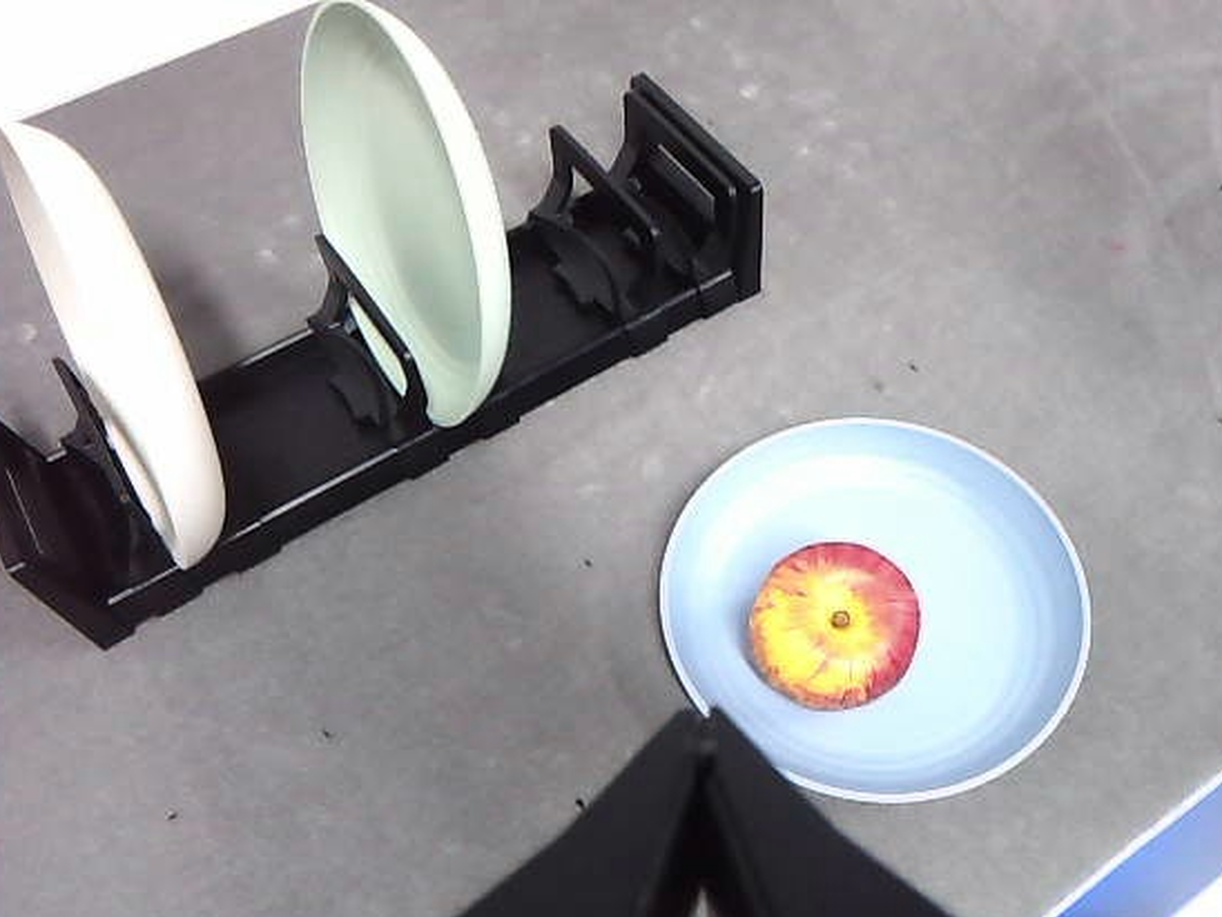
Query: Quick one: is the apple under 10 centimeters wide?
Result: yes
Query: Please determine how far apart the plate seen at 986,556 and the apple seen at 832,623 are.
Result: 9.9 centimeters
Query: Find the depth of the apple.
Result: 45.2 centimeters
